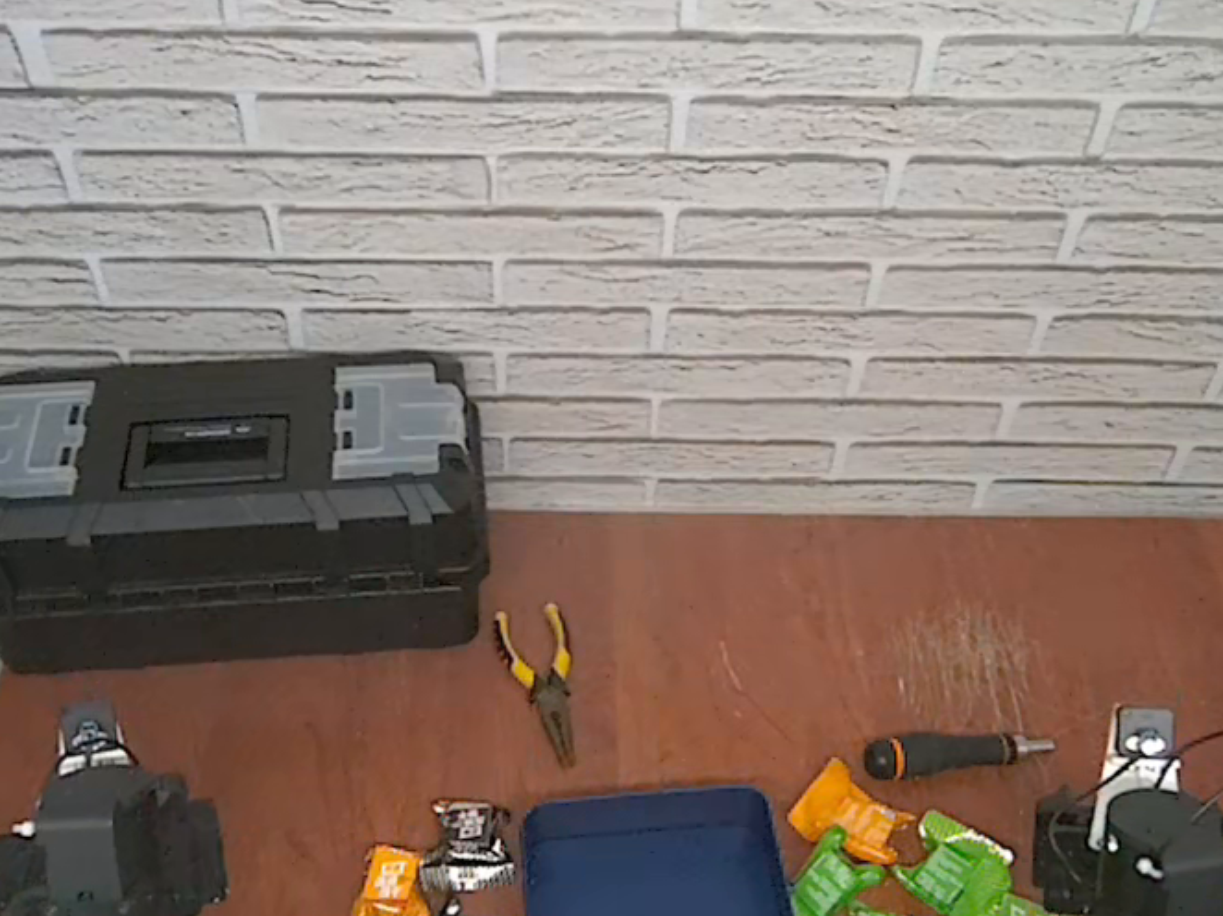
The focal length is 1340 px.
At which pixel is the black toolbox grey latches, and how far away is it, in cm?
(246, 505), 99.9 cm
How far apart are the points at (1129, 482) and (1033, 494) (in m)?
0.086
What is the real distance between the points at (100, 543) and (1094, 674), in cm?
80.6
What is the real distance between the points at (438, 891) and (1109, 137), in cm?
74.1
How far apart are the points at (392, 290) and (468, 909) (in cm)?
50.1
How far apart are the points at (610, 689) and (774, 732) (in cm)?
13.9
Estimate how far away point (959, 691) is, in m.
1.112
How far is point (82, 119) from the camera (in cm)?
97.3
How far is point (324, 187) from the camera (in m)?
1.015
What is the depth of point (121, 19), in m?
0.918
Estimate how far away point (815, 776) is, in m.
1.037
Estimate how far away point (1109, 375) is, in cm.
115.3
